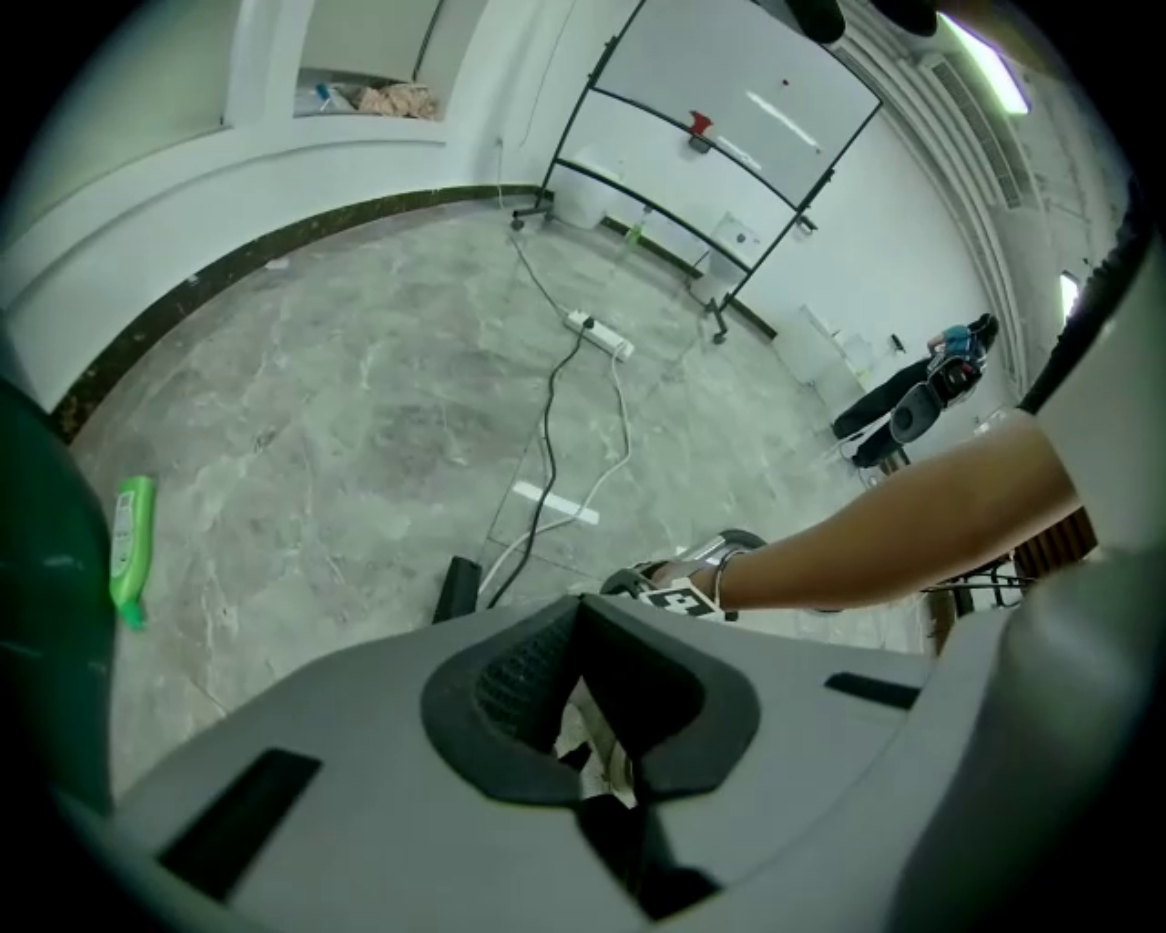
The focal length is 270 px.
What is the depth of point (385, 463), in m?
0.403
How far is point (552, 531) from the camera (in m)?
0.466
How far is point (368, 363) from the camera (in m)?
0.481
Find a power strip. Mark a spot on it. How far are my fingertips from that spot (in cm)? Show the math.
Where the fingertips would meet: pixel (598, 586), depth: about 11.0 cm
Power strip: pixel (600, 338), depth: about 81.8 cm
Ahead = object depth - fingertip depth = 81.8 - 11.0 = 70.8 cm
Right of the fingertips: about 5.5 cm
Down from the fingertips: about -43.7 cm
Total distance = sqrt(ahead^2 + right^2 + down^2) = sqrt(70.8^2 + 5.5^2 + (-43.7)^2) = 83.4 cm
